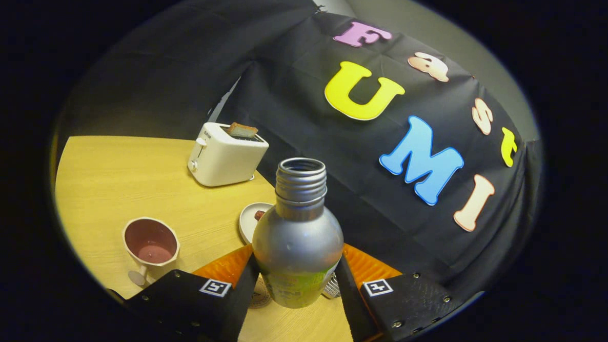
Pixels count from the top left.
Operator: Between point (x=394, y=192) and the silver bottle at (x=298, y=238), what's the distance (m)? Tell me briefly.
Robot: They're about 0.624 metres apart.
Operator: If you measured straight from point (x=356, y=290) to point (x=363, y=89) with a ruler, what would you get (m)? Tell me briefly.
Robot: It comes to 0.782 metres.
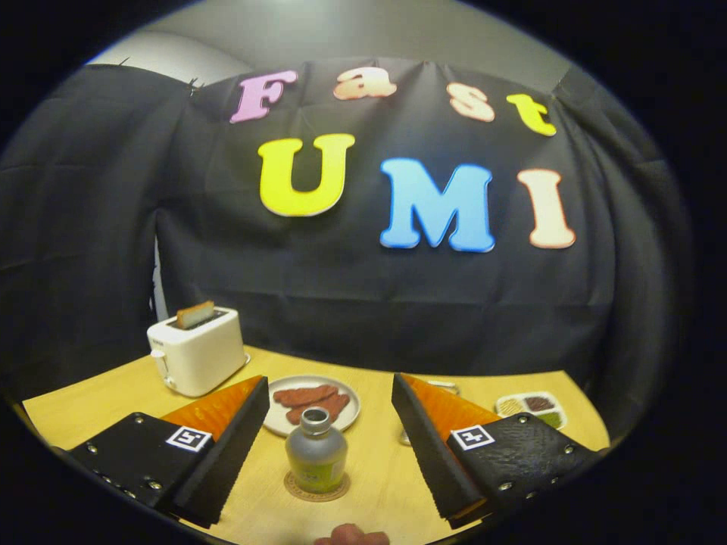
Operator: Between point (x=135, y=232) and the plate at (x=352, y=409), what's the distance (m)? Tell me briefly.
Robot: They're about 1.084 metres apart.
Operator: If you measured straight from point (x=176, y=281) to point (x=298, y=399) with a ruler, what would you get (m)? Tell me briefly.
Robot: It comes to 0.807 metres.
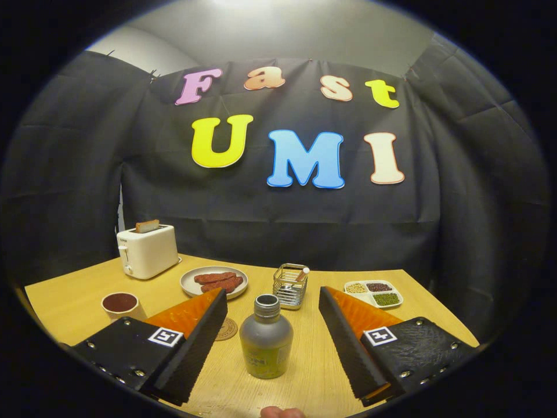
Operator: Between the bottle at (x=267, y=343) and point (x=143, y=111), what's the distance (m)? Tell me briefly.
Robot: They're about 1.494 metres apart.
Operator: If you measured straight from point (x=299, y=107) to point (x=136, y=124) with a ruler, what would you get (m)? Tell me briefly.
Robot: It comes to 1.055 metres.
